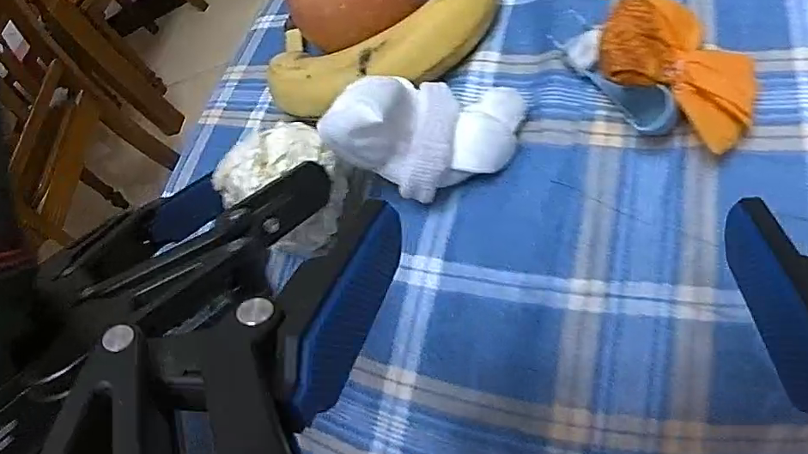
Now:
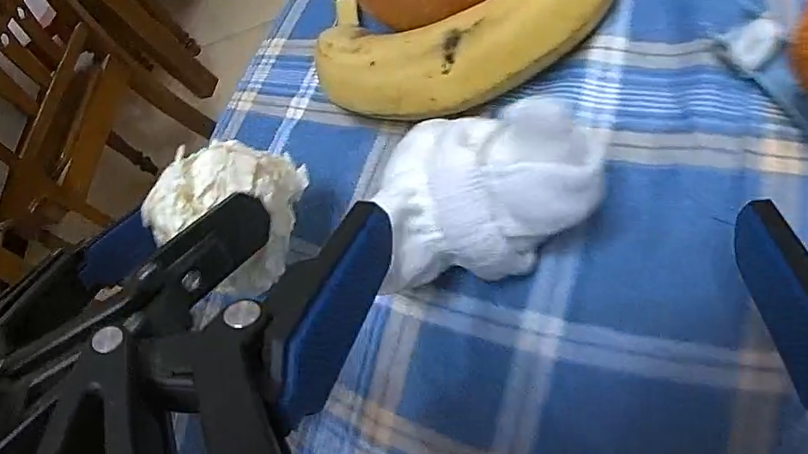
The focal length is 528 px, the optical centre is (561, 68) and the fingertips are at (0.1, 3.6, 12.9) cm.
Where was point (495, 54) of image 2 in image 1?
[396, 66]
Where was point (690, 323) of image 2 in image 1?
[535, 259]
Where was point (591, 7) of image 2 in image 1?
[468, 28]
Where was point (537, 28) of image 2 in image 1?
[426, 46]
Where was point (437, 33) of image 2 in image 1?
[354, 53]
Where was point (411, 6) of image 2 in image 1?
[337, 34]
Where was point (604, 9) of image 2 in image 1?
[483, 30]
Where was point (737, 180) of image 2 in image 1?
[570, 153]
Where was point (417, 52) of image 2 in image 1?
[340, 67]
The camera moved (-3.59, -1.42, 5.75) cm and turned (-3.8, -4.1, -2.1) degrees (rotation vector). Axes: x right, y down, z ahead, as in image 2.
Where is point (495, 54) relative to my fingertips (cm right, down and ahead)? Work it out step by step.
Match in image 1: (396, 66)
Lens distortion: too large to triangulate
Depth ≈ 18.0 cm
Right of the camera = (x − centre x) × depth ÷ focal length = (495 − 561) × 18.0 ÷ 528 = -2.2 cm
Down from the camera = (y − centre y) × depth ÷ focal length = (54 − 68) × 18.0 ÷ 528 = -0.5 cm
Offset = (right, down, depth) − fingertips = (-2.2, -0.5, 18.0) − (0.1, 3.6, 12.9) = (-2.3, -4.1, 5.1) cm
Would closing now pinch that exact spot? no
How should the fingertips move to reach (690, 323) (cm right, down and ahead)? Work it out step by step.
Match in image 1: (535, 259)
Lens distortion: too large to triangulate
Depth ≈ 13.3 cm
Right of the camera ≈ 3.6 cm
Down from the camera ≈ 7.2 cm
Offset = (right, down, depth) − fingertips = (3.6, 7.2, 13.3) − (0.1, 3.6, 12.9) = (3.5, 3.6, 0.4) cm
Would closing now pinch that exact spot? no
